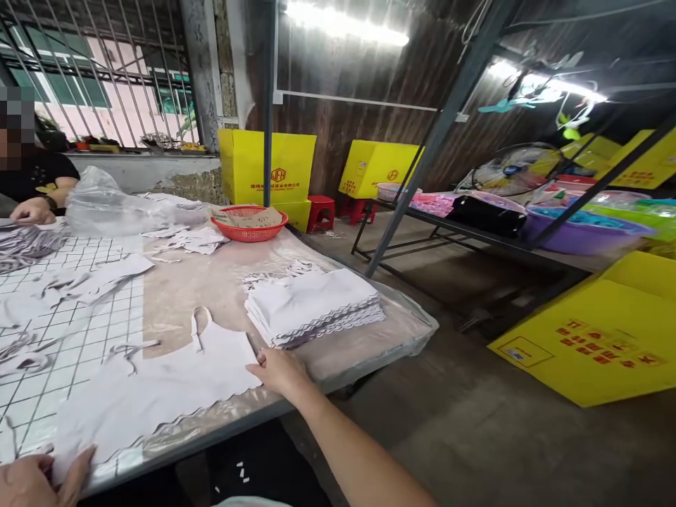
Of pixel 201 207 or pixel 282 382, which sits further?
pixel 201 207

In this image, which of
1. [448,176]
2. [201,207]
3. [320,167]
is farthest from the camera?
[448,176]

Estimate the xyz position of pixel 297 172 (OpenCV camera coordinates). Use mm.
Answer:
(-337, -885, 1830)

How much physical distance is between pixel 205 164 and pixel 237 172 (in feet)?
1.538

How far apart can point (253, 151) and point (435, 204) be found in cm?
139.4

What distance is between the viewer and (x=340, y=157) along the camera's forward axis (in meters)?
2.446

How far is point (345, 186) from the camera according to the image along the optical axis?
2.576m

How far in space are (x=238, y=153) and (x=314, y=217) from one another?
3.595ft

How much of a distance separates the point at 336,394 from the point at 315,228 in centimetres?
186.2

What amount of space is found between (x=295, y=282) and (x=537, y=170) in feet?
7.638

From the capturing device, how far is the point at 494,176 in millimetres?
2246

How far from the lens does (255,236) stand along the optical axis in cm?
83.4

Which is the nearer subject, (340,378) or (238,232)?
(340,378)

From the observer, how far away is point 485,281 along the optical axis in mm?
2134

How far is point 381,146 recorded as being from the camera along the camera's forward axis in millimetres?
2326

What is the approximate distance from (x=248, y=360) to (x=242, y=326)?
0.311 feet

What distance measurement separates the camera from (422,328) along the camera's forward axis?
59.6 cm

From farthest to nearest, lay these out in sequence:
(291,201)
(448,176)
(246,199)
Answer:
(448,176) → (291,201) → (246,199)

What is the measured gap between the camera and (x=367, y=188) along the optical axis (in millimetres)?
2486

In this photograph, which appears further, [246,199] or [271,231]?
[246,199]

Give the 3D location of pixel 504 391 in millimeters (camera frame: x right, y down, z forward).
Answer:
(739, 847, 1244)

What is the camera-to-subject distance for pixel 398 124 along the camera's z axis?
263.8cm

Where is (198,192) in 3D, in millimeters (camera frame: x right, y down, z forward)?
(-1285, -755, 1852)
